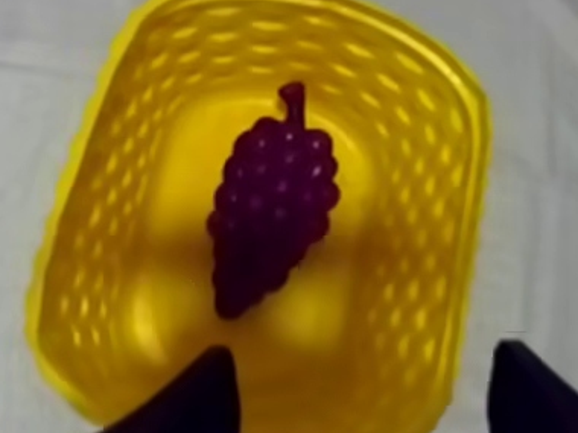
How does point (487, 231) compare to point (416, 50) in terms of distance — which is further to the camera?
point (487, 231)

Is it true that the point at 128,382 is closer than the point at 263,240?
Yes

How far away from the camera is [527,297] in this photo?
35.4cm

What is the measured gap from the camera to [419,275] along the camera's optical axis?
289 mm

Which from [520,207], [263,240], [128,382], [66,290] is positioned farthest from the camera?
[520,207]

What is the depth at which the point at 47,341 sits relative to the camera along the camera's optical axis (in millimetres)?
219

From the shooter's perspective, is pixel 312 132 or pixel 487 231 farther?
pixel 487 231

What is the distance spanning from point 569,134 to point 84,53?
335 millimetres

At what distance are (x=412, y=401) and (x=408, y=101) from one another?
159 millimetres

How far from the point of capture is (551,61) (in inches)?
15.61

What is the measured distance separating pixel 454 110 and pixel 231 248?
0.436 feet

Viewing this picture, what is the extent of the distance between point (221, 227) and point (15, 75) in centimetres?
17.7

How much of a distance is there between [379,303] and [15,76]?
26.5 centimetres

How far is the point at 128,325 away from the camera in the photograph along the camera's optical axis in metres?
0.31

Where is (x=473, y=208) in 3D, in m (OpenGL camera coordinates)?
(0.085, 0.004, -0.263)

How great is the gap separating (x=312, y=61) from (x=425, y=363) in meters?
0.17

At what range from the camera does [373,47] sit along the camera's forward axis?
29.2 centimetres

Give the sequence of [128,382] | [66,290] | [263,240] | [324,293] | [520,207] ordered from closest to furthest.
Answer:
[66,290]
[128,382]
[263,240]
[324,293]
[520,207]

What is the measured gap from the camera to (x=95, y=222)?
26.6 cm

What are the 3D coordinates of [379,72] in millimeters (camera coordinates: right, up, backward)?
(47, 77, -307)

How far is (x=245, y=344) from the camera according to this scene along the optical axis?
32.4 cm

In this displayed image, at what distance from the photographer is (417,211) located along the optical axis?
0.31m

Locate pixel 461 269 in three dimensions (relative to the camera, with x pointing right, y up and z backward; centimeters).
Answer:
(7.7, -2.4, -25.6)
